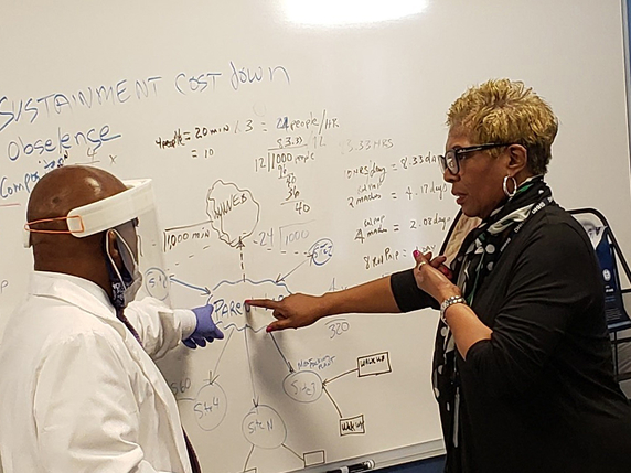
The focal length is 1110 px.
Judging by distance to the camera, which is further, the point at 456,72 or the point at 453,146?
the point at 456,72

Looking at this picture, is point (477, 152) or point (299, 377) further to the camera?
point (299, 377)

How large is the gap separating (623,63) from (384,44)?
82 centimetres

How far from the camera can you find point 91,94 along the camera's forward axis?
88.5 inches

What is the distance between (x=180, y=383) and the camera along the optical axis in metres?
2.37

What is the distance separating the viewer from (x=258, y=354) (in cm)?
247

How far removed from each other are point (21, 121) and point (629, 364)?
70.6 inches

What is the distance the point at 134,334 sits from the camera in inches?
78.0

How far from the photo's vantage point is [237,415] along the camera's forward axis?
8.00ft

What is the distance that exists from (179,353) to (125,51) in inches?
25.5

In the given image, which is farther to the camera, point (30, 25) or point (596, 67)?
point (596, 67)

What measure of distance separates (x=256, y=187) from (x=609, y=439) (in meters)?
0.92

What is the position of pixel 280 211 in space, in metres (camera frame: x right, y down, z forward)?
(-0.08, -0.06, 2.50)

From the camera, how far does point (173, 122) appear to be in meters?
2.35

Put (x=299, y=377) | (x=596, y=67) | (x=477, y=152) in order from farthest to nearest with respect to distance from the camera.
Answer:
(x=596, y=67), (x=299, y=377), (x=477, y=152)

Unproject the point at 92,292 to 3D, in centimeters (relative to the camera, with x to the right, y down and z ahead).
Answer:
(-38, 9, 185)

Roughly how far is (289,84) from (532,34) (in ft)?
2.51

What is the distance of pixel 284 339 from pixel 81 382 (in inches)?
33.8

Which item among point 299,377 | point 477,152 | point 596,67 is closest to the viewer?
point 477,152

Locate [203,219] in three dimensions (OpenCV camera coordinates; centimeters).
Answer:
(-24, -4, 239)

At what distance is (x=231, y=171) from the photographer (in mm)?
2428

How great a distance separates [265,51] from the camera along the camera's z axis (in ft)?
8.13

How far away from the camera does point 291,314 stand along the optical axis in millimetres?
2449
